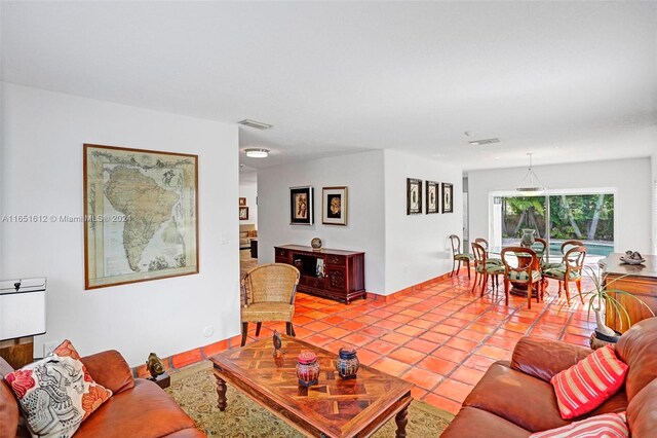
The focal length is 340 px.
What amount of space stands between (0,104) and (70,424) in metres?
2.16

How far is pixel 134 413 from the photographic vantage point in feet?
5.45

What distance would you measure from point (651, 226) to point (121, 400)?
8.00 m

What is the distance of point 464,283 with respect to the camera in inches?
253

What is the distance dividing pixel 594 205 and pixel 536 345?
633cm

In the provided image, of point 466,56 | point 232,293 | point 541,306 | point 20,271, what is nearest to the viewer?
point 466,56

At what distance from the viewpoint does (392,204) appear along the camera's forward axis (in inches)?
208

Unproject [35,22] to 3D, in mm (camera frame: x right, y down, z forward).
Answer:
(-1393, -934, 1601)

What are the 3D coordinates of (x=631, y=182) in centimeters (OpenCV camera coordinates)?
(559, -67, 620)

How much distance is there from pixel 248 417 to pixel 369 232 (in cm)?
345

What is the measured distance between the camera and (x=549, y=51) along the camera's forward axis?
76.9 inches

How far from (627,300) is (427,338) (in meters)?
1.85

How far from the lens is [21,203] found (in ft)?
7.82

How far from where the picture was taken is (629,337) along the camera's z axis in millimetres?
1771

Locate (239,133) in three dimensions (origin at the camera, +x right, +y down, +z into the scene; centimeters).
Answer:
(-104, -100, 393)

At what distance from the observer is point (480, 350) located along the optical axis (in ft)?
11.2

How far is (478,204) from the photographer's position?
8.16m

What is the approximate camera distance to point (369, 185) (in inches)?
209

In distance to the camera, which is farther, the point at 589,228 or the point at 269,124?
the point at 589,228

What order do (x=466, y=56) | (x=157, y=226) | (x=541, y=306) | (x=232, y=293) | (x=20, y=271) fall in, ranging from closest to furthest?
(x=466, y=56), (x=20, y=271), (x=157, y=226), (x=232, y=293), (x=541, y=306)

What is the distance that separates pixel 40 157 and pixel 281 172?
4462 millimetres

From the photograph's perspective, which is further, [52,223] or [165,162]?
[165,162]

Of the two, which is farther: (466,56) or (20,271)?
(20,271)
